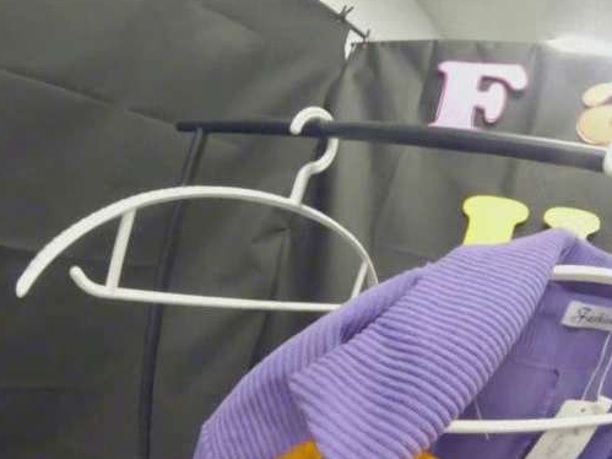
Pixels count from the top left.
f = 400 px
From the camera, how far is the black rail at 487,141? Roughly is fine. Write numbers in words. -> twenty-six centimetres
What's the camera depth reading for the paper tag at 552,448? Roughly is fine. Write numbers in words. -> seventeen centimetres
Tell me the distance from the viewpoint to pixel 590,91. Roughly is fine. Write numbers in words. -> eighty-five centimetres
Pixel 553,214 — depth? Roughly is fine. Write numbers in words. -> eighty-one centimetres
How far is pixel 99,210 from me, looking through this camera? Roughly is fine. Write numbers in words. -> eighty-four centimetres
